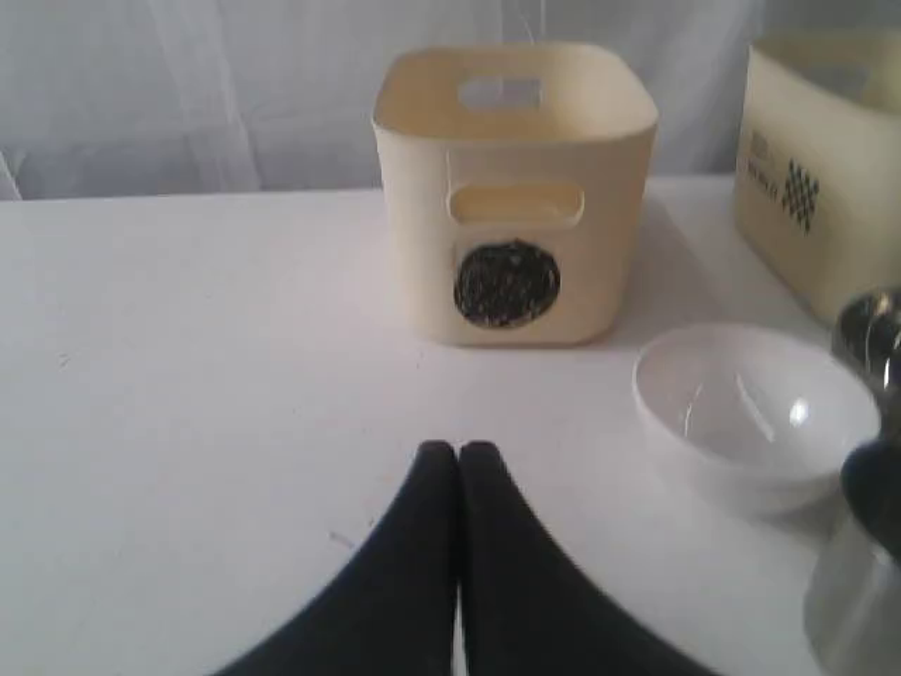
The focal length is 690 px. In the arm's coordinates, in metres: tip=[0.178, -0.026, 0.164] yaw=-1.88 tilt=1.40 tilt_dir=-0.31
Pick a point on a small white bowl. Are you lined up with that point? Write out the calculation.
Small white bowl: at (752, 407)
Spot straight below the gripper: below the image
Gap right in the image ≈ 0.173 m
Gap up in the image ≈ 0.225 m
Image right, in the arm's axes = (cos(yaw), sin(yaw)) = (cos(-1.88), sin(-1.88)) = (-0.304, -0.953)
Image up, in the arm's axes = (-sin(yaw), cos(yaw)) = (0.953, -0.304)
Move = gap right * image right + gap up * image up = 0.173 * (-0.304, -0.953) + 0.225 * (0.953, -0.304) = (0.162, -0.233) m
Target = tip + move = (0.178, -0.026) + (0.162, -0.233) = (0.340, -0.259) m
Distance to move = sqrt(0.162^2 + (-0.233)^2) = 0.284 m
Lined up (within 0.02 m)? 0.284 >= 0.02, so no
